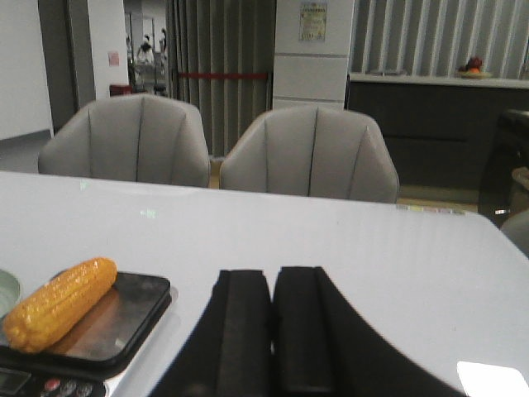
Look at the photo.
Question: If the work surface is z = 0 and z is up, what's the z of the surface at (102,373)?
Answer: It's 2.5cm up.

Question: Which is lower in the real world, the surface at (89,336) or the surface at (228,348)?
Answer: It's the surface at (89,336).

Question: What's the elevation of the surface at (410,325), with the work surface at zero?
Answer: Its height is 0.0cm.

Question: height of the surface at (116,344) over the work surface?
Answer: Its height is 3.9cm.

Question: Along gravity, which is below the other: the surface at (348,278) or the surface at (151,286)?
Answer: It's the surface at (348,278).

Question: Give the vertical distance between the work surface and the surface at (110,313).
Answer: Its height is 3.9cm.

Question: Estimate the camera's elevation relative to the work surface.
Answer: The camera is at 28.7cm.

